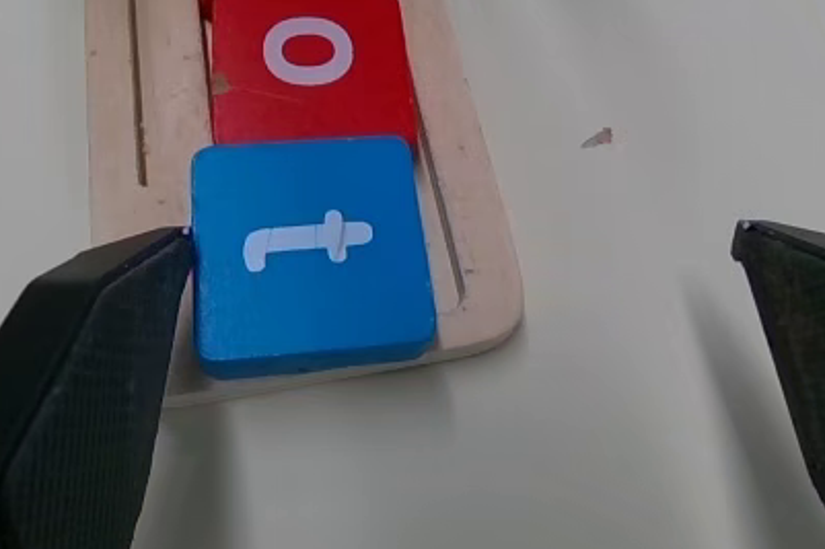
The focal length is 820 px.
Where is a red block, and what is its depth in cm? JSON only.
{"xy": [307, 64], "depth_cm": 12.9}
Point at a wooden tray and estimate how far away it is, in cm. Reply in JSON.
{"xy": [147, 75], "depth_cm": 13.4}
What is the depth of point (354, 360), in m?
0.108
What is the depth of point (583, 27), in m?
0.154
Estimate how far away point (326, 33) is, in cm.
13.3
